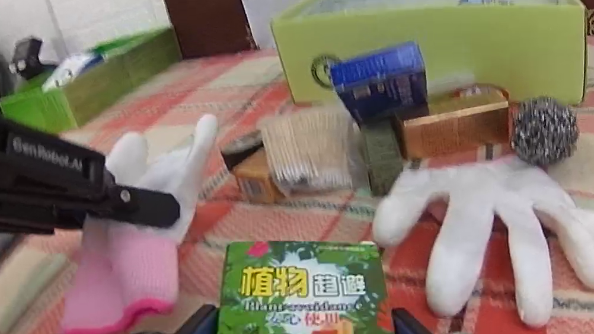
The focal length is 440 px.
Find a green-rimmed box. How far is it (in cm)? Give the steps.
Location: (306, 327)
Edges: (218, 326), (390, 321)
Size in pixels = sqrt((390 - 218)^2 + (326 - 321)^2) = 172 px
Physical size ≈ 5.1 cm
Distance from the camera = focal length * physical size / size in pixels = 440 * 5.1 / 172 = 13.0 cm
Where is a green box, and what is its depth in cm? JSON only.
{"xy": [516, 34], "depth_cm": 29.8}
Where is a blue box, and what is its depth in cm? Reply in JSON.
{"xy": [375, 84], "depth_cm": 25.4}
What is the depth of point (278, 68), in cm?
54.6
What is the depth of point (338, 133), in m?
0.305
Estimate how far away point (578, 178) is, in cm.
24.2
